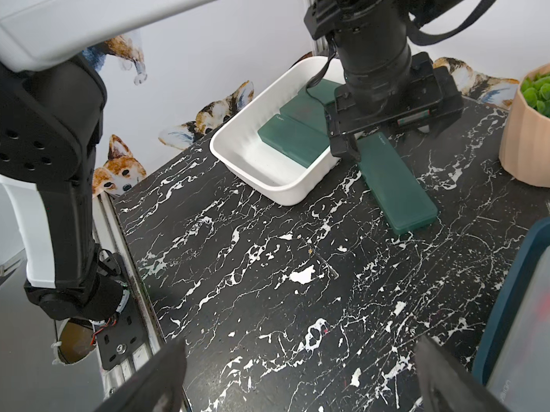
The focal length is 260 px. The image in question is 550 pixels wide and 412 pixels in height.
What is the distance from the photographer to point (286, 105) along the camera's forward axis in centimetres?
62.1

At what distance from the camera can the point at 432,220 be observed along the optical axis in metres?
0.380

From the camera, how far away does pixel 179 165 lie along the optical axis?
0.668m

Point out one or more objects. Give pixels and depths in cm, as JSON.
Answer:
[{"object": "loose pencil case", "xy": [399, 185], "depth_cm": 41.5}]

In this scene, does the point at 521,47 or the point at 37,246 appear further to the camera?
the point at 521,47

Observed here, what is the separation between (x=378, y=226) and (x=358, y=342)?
0.549 ft

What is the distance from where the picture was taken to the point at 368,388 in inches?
12.08

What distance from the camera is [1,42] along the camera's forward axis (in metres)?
0.156

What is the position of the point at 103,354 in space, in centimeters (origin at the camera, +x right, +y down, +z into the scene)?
(-26.3, 21.6, 43.8)

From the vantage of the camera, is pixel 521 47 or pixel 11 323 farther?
pixel 11 323

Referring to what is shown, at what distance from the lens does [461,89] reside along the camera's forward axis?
53.1cm

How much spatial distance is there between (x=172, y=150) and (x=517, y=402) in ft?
2.573

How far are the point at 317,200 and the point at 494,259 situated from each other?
0.282m

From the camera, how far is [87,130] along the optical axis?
22.4cm

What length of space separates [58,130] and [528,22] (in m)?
0.659

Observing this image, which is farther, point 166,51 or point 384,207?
point 166,51

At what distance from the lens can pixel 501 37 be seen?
437 mm

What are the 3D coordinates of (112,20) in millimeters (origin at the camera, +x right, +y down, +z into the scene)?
(-91, -98, 157)
